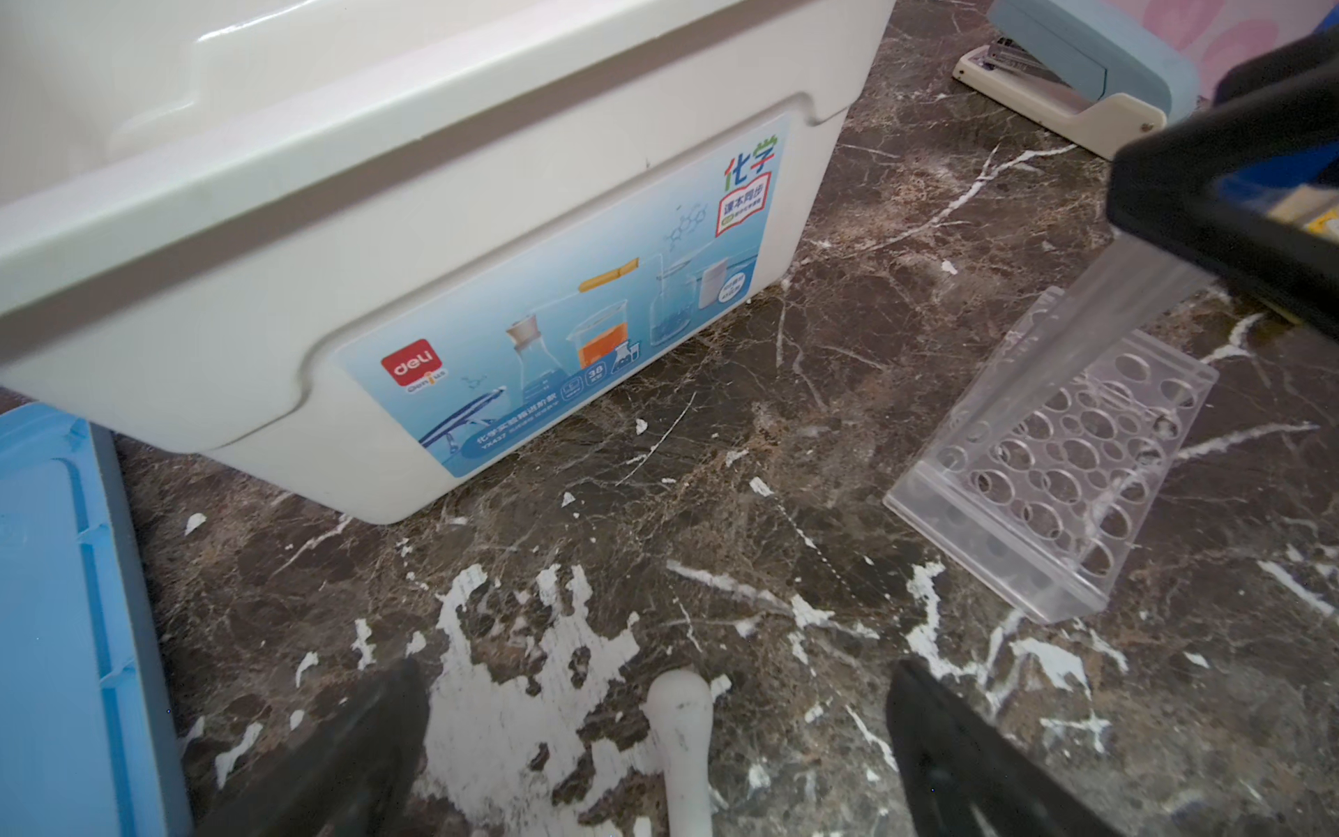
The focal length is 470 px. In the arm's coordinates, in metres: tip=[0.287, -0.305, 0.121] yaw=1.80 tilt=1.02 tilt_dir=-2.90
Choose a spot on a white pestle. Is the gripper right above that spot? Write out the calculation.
White pestle: at (676, 707)
Spot straight below the gripper: (656, 707)
Gap right in the picture ≈ 0.008 m
Gap up in the picture ≈ 0.000 m
Picture right, in the arm's axes = (cos(yaw), sin(yaw)) = (cos(1.80), sin(1.80)) = (-0.227, 0.974)
Picture up, in the arm's axes = (-sin(yaw), cos(yaw)) = (-0.974, -0.227)
Move = gap right · picture right + gap up · picture up = 0.008 · (-0.227, 0.974) + 0.000 · (-0.974, -0.227) = (-0.002, 0.008) m
Goal = tip + move = (0.287, -0.305) + (-0.002, 0.008) = (0.285, -0.297) m
Distance to move = √((-0.002)² + 0.008²) = 0.008 m
Lined up (within 0.02 m)? 0.008 < 0.02, so yes
